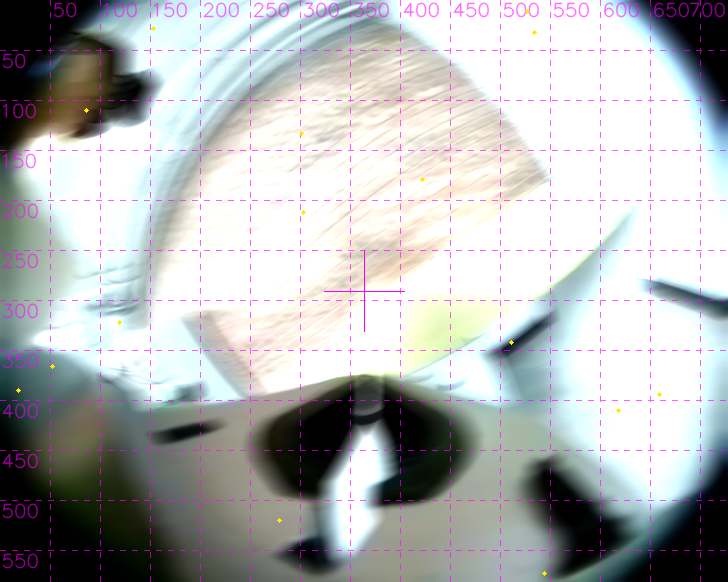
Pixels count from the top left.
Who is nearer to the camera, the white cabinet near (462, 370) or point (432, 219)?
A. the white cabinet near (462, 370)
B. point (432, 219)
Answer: A
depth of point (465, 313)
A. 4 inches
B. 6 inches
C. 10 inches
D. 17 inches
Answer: C
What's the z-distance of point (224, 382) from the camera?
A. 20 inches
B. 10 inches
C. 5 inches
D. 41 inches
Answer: D
